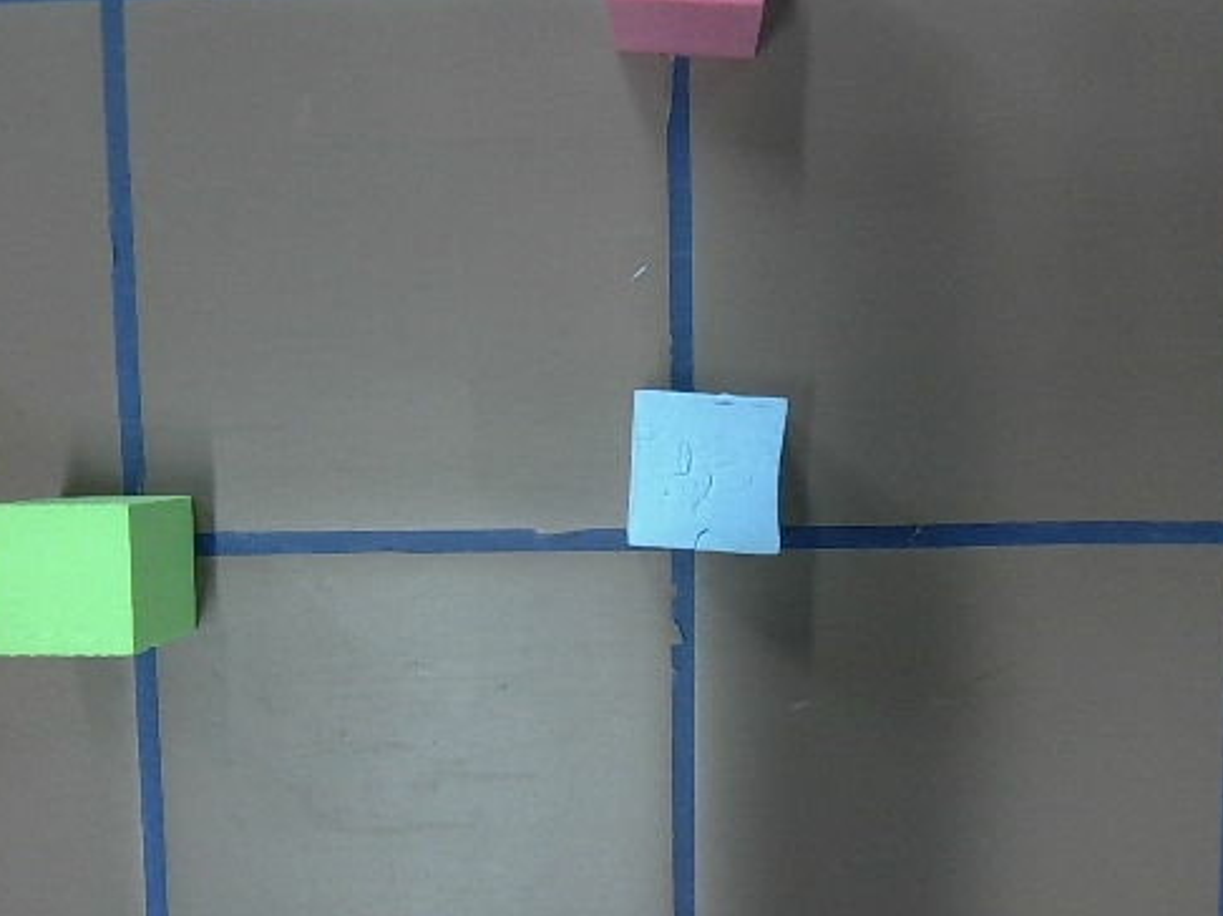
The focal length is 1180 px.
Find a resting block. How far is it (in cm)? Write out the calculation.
Location: (86, 575)
Edge pixels: (85, 500), (90, 655)
Apparent span = √((90 - 85)² + (655 - 500)²) = 155 px
Physical span ≈ 6.0 cm
Depth = focal length · physical span / apparent span = 1180 · 6.0 / 155 = 45.7 cm
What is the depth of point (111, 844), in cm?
53.2
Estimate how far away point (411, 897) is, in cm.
52.8
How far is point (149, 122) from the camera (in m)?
0.492
